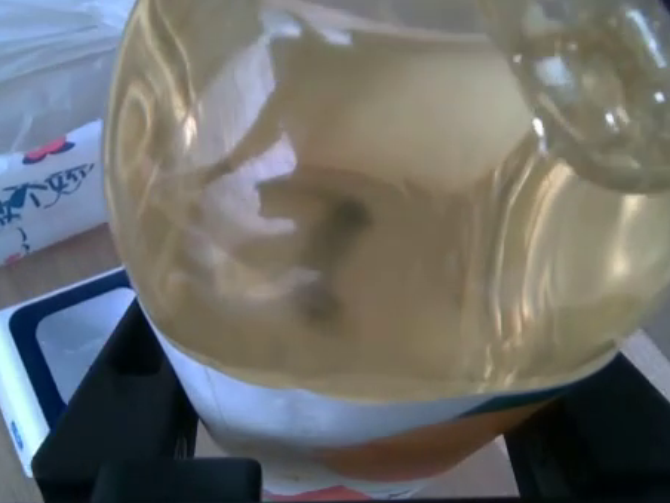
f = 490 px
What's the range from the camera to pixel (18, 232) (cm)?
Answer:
31.8 cm
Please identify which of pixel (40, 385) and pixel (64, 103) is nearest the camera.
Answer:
Pixel (40, 385)
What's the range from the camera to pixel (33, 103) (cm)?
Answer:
37.5 cm
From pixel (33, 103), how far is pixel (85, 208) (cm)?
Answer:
10.9 cm
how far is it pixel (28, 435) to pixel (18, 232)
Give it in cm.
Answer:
14.6 cm
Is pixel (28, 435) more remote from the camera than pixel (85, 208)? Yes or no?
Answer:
No
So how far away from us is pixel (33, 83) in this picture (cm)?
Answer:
37.6 cm
